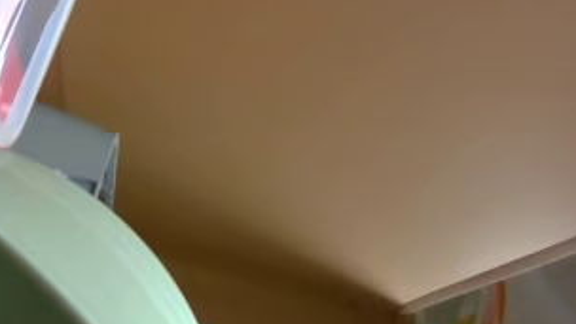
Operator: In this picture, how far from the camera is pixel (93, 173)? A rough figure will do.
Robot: Looks like 606 mm.
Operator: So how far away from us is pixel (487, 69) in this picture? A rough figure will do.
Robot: Around 647 mm.
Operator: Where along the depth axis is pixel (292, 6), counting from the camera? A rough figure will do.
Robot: 610 mm or so.
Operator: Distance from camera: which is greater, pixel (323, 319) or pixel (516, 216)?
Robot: Pixel (323, 319) is deeper.
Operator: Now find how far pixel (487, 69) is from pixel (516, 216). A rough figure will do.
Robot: approx 327 mm
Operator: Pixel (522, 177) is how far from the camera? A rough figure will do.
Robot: Pixel (522, 177) sits about 809 mm away.
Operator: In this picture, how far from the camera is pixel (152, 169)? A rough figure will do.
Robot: Looks like 944 mm.
